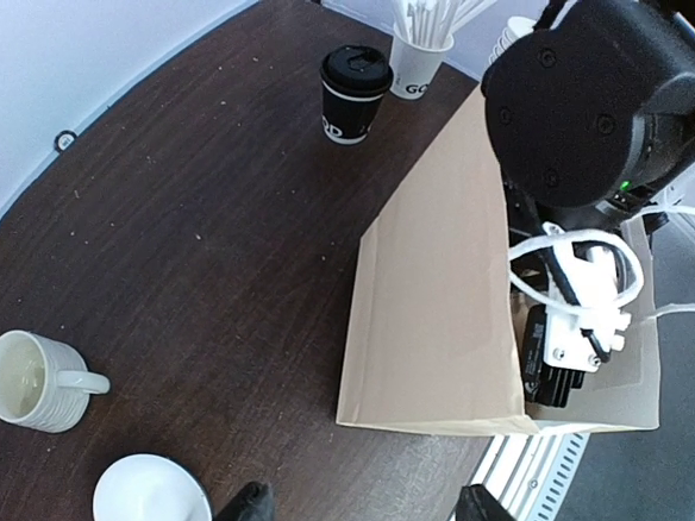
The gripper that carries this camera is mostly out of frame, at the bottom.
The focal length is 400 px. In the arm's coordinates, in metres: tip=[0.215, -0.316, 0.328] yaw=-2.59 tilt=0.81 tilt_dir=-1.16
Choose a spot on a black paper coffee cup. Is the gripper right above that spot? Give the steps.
Black paper coffee cup: at (357, 76)
Where the gripper would land: (319, 461)
Offset right in the image ~ 0.019 m
Offset up in the image ~ 0.398 m
Image right, in the arm's axes = (cos(yaw), sin(yaw)) = (cos(-2.59), sin(-2.59)) = (-0.852, -0.524)
Image up, in the arm's axes = (-sin(yaw), cos(yaw)) = (0.524, -0.852)
Move = offset right * image right + offset up * image up = 0.019 * (-0.852, -0.524) + 0.398 * (0.524, -0.852) = (0.192, -0.349) m
Goal = tip + move = (0.215, -0.316) + (0.192, -0.349) = (0.407, -0.665) m
Length of the move = sqrt(0.192**2 + (-0.349)**2) = 0.398 m
Lined up (within 0.02 m)? 0.398 >= 0.02, so no
